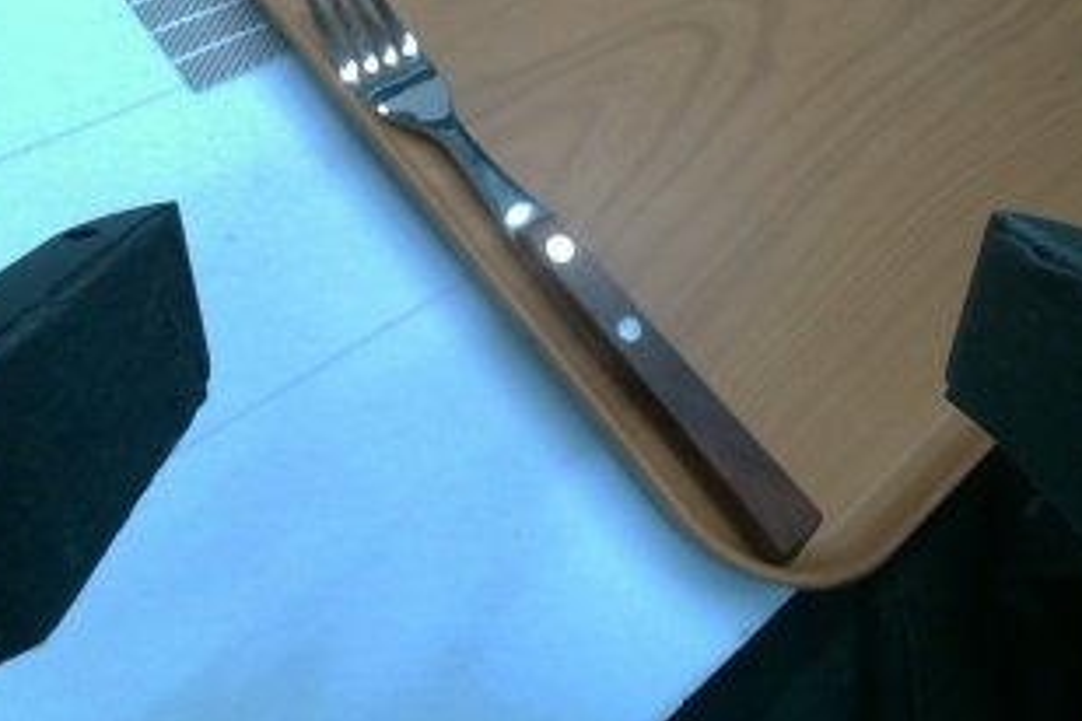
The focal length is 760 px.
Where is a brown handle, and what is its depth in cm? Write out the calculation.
Location: (768, 505)
Edge pixels: (526, 226), (800, 545)
Span in pixels = sqrt((800 - 526)^2 + (545 - 226)^2) = 421 px
Real span: about 10.1 cm
Distance from the camera = focal length * real span / span in pixels = 760 * 10.1 / 421 = 18.2 cm
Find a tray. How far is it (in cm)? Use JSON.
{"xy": [779, 71], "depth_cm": 24.2}
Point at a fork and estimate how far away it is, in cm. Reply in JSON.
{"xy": [386, 71], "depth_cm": 21.5}
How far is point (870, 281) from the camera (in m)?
0.213
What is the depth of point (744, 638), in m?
0.168
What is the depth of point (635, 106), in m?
0.227
